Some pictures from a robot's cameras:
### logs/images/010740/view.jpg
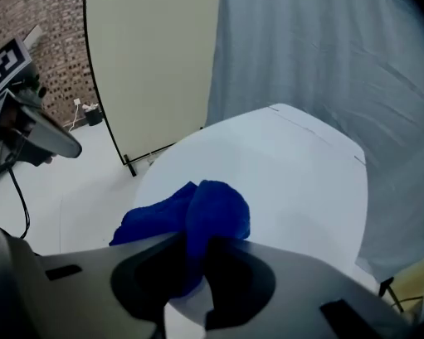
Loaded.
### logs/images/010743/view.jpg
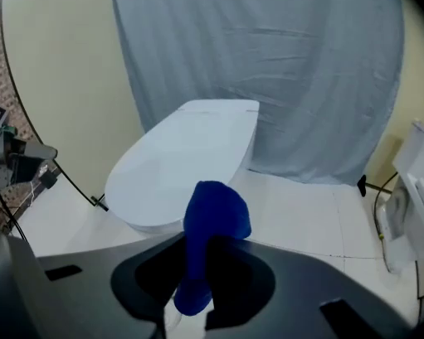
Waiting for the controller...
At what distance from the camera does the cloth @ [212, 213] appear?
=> 9.7 cm
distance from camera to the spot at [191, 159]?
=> 31.6 cm
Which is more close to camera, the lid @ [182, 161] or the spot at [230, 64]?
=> the lid @ [182, 161]
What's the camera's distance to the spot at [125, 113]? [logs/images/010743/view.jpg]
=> 86.7 cm
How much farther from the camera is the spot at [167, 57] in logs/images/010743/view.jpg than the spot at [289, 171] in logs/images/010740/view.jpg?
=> 40.6 cm
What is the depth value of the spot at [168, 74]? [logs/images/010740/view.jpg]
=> 64.6 cm
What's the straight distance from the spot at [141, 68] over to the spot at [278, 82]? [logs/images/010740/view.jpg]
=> 75.2 cm
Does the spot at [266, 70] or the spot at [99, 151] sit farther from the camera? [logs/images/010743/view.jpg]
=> the spot at [99, 151]
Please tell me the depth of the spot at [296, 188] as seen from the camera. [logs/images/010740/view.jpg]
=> 20.1 cm
